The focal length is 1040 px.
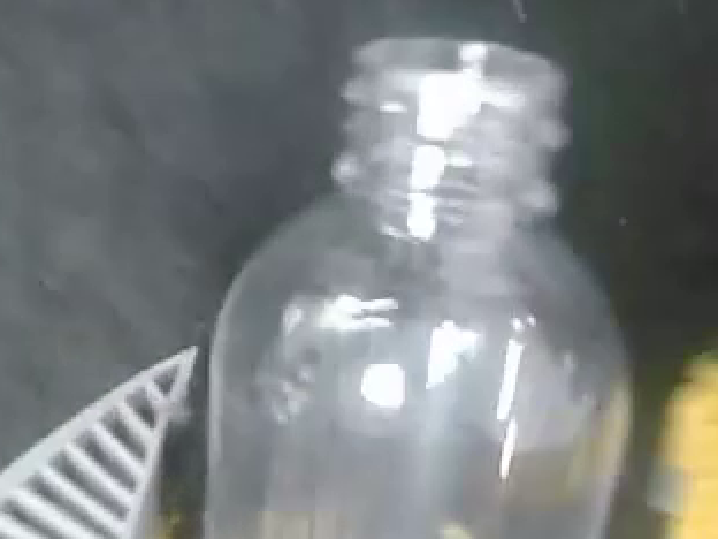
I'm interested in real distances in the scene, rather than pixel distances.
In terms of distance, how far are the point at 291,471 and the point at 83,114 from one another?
0.051 meters

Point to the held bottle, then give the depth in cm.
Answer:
[408, 461], 10.3 cm

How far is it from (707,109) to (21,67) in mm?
80

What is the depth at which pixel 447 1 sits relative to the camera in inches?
4.62

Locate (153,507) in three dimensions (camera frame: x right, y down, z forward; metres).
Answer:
(-0.021, 0.025, 0.108)

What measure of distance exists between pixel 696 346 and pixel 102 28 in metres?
0.081

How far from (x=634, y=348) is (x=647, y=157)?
0.024 m

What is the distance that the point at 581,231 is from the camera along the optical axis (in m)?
0.126

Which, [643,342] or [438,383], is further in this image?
[643,342]

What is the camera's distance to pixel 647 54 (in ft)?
0.386

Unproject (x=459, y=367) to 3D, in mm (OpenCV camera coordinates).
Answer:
(10, 10, 105)

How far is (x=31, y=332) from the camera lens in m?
0.136

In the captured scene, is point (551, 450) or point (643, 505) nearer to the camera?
point (551, 450)

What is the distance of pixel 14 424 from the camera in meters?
0.141

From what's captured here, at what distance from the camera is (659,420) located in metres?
0.131

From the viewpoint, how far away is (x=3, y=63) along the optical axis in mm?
123

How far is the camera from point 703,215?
4.89 inches
